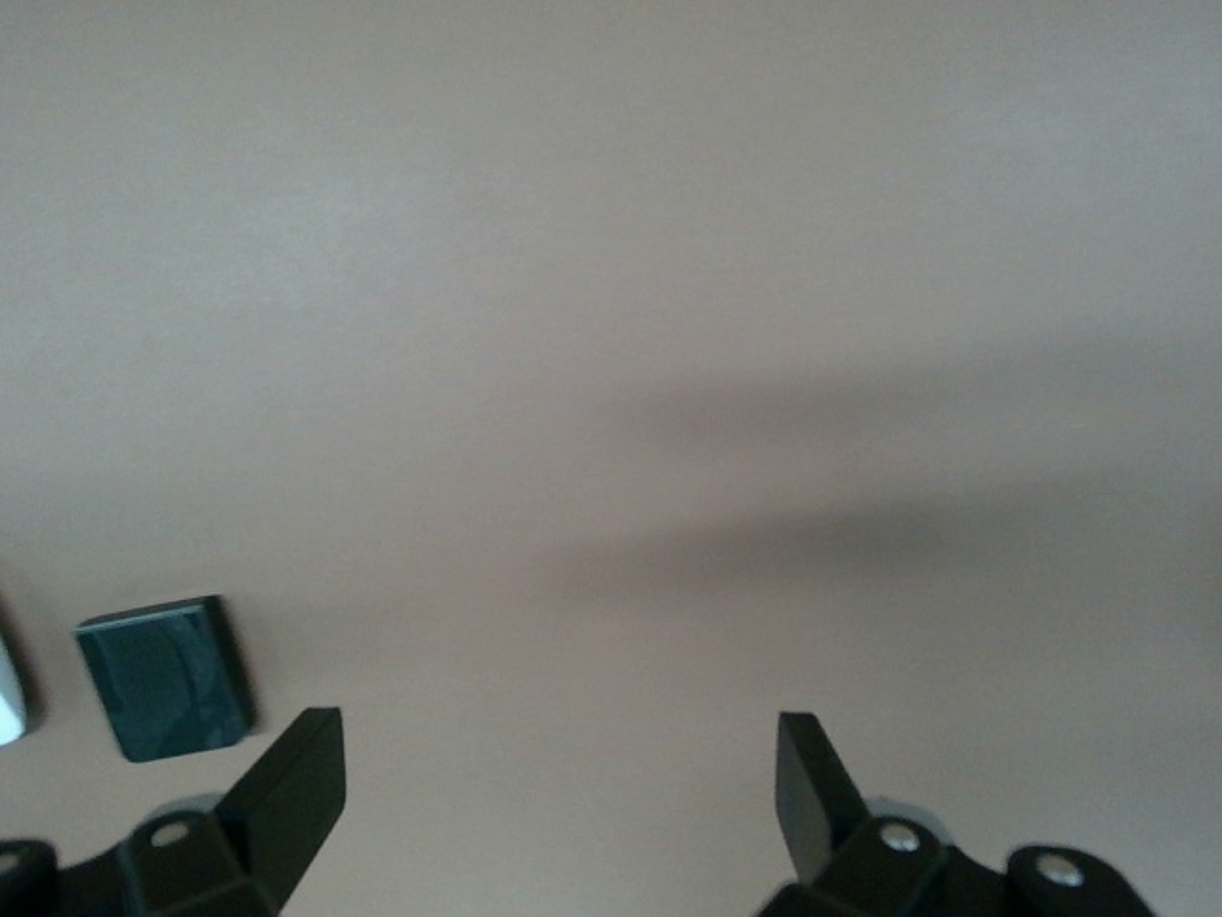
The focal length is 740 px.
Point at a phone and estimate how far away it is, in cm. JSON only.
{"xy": [167, 677], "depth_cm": 39.5}
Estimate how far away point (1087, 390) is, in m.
0.375
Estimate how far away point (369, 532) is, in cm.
39.2
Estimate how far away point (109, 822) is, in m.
0.431
